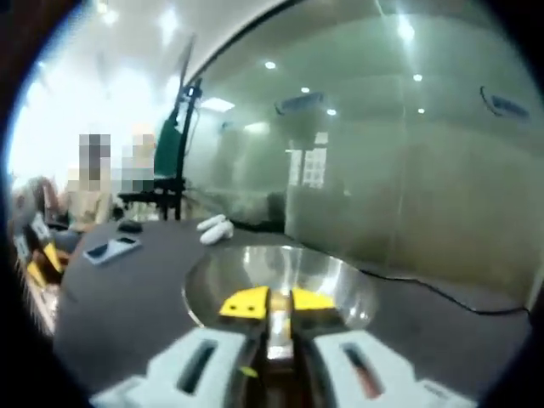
Depth estimate for the stainless steel bowl at (339, 280), please. Give it in m.

Roughly 0.20 m.

Tell me how far into the scene pixel (389, 334) sits, measured from the camera. Give it in m.

It's about 0.17 m away.

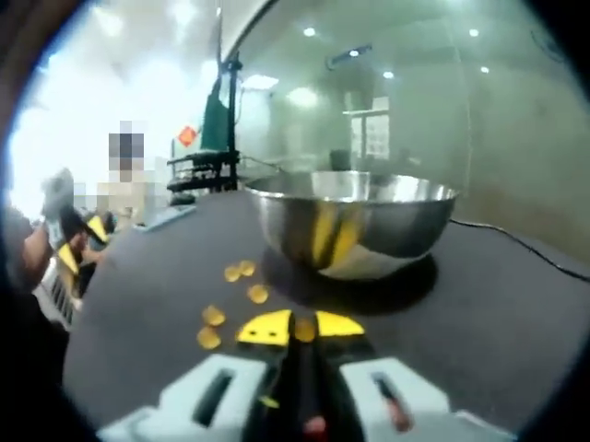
Depth estimate for the stainless steel bowl at (352, 221), please. Give it in m.

Roughly 0.10 m.

Tell me how far into the scene pixel (237, 249) sits, measured from the camera. Give it in m.

It's about 0.24 m away.

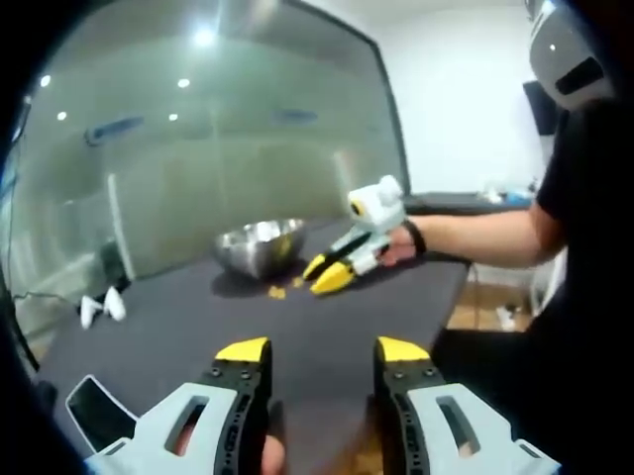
Depth estimate for the stainless steel bowl at (263, 244), please. Give it in m.

Roughly 0.32 m.

Tell me how far into the scene pixel (283, 109) sits, measured from the camera. Give it in m.

It's about 0.79 m away.

